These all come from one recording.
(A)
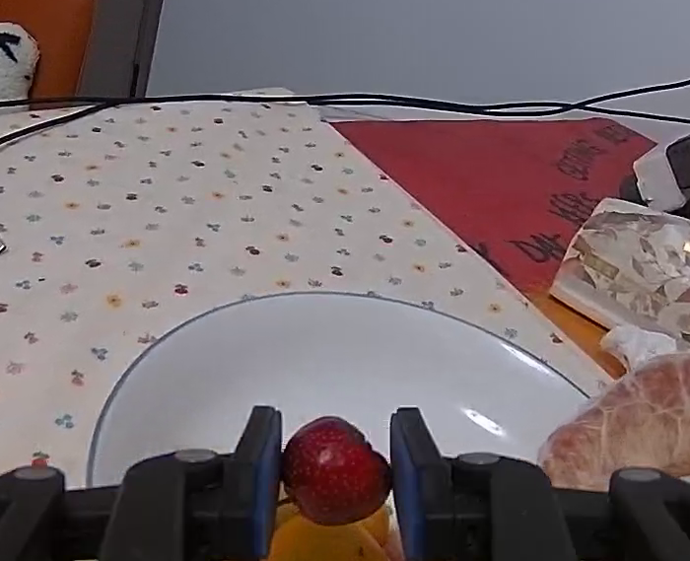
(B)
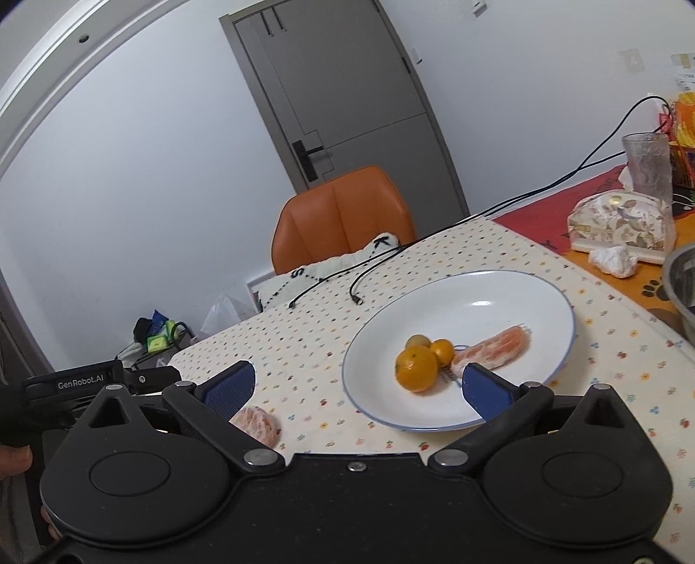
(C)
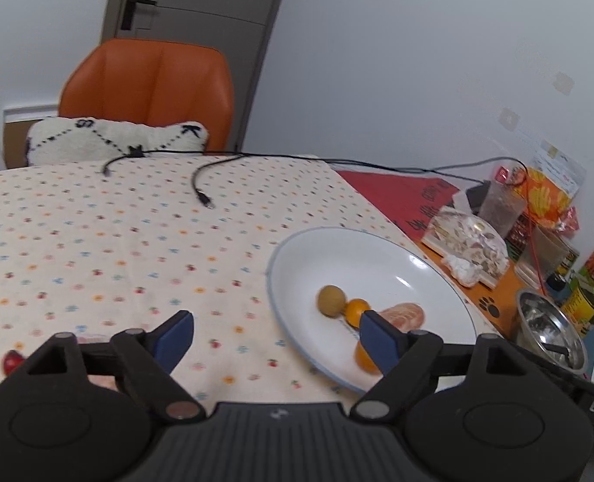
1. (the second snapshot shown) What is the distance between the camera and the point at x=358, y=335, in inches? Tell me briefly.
Estimated at 12.7 inches.
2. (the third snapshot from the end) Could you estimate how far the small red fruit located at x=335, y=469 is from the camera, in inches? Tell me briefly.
Around 5.2 inches.
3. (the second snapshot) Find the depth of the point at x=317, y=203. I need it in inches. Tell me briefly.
39.7 inches.
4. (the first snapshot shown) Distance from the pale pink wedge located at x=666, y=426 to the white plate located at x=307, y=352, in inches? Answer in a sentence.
My estimate is 5.6 inches.
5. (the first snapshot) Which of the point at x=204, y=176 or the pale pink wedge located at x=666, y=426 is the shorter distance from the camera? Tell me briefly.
Going with the pale pink wedge located at x=666, y=426.
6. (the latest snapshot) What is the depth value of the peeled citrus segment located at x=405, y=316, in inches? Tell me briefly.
Approximately 10.8 inches.
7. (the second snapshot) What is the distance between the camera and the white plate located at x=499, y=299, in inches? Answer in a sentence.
It's about 11.9 inches away.
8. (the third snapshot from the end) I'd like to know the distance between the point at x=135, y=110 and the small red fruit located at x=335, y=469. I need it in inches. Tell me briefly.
Roughly 16.2 inches.
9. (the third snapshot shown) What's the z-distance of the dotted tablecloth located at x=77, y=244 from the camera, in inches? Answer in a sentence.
The depth is 10.1 inches.
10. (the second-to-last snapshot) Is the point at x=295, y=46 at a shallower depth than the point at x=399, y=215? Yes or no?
No.
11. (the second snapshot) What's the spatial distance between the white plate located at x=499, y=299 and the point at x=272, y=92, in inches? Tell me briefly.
approx 65.9 inches
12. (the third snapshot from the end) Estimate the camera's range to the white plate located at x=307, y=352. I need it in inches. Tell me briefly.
Looks like 11.4 inches.
